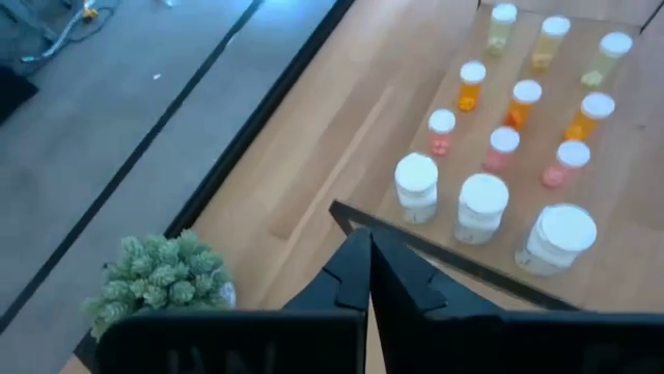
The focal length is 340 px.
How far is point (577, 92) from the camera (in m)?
0.41
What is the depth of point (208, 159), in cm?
166.1
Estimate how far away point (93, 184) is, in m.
1.79
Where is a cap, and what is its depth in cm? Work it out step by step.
Location: (441, 119)
Edges: (429, 121), (454, 121)
Apparent size = 454 - 429 = 25 px
Real size ≈ 2.7 cm
Distance from the camera = focal length · real size / apparent size = 340 · 2.7 / 25 = 36.7 cm
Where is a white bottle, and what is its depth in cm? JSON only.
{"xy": [485, 192], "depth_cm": 30.1}
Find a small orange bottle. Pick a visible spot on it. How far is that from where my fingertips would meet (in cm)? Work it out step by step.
Where the fingertips would meet: at (366, 248), depth ≈ 11.0 cm
Small orange bottle: at (473, 71), depth ≈ 37.9 cm
Ahead = object depth - fingertip depth = 37.9 - 11.0 = 26.9 cm
Right of the fingertips ≈ 14.7 cm
Down from the fingertips ≈ -15.4 cm
Distance = √(ahead² + right² + down²) = √(26.9² + 14.7² + (-15.4)²) = 34.3 cm
